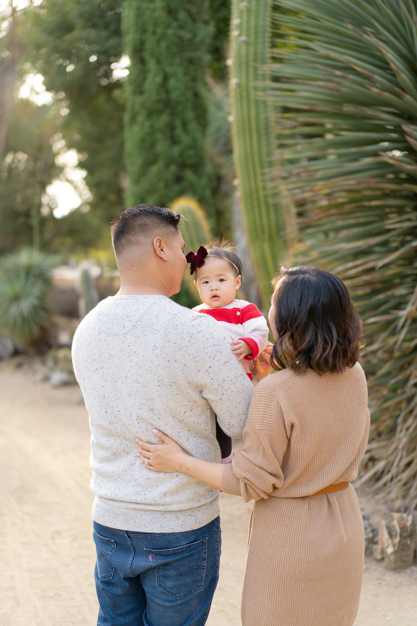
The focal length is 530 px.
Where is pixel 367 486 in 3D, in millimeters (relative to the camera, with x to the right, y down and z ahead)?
(1481, 1613, 4883)

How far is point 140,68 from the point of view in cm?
1050

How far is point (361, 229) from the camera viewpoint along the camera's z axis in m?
4.54

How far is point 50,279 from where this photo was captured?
42.8 feet

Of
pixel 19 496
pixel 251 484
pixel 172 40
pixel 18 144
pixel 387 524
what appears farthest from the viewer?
pixel 18 144

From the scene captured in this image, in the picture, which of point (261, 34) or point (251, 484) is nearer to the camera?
point (251, 484)

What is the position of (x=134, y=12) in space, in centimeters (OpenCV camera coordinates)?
(-142, -573, 1005)

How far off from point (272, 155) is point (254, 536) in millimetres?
4327

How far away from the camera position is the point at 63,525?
4.62 metres

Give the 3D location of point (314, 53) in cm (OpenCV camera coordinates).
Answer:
(95, -232, 469)

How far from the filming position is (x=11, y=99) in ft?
53.3

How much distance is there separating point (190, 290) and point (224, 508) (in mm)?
3619

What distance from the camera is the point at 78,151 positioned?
15.2 m

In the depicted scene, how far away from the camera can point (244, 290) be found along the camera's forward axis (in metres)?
7.91

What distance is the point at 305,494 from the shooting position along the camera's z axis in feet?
5.51

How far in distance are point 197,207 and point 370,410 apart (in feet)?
10.7

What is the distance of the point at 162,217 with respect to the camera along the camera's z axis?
175 cm

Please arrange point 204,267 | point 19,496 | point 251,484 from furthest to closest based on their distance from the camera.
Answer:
point 19,496, point 204,267, point 251,484

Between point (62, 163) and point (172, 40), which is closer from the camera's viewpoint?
point (172, 40)

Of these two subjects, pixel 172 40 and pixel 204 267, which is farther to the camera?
pixel 172 40

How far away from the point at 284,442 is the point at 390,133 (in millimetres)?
3635

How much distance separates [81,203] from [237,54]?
52.5 feet

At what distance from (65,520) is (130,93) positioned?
8540 millimetres
